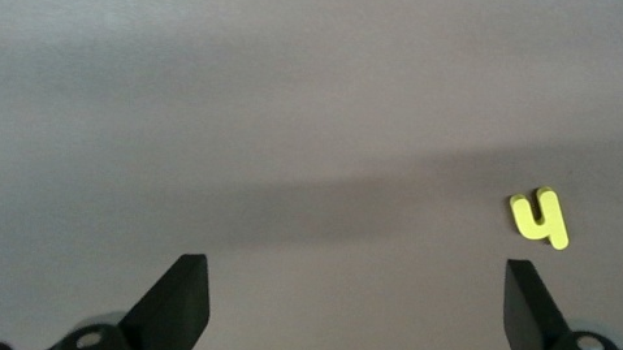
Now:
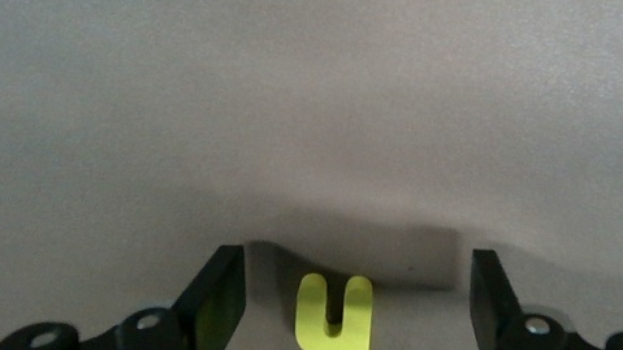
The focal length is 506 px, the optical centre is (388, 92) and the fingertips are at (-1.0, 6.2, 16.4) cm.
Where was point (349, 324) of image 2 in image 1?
[548, 215]
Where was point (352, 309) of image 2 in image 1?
[546, 205]
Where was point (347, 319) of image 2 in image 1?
[546, 212]
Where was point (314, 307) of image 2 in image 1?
[523, 211]
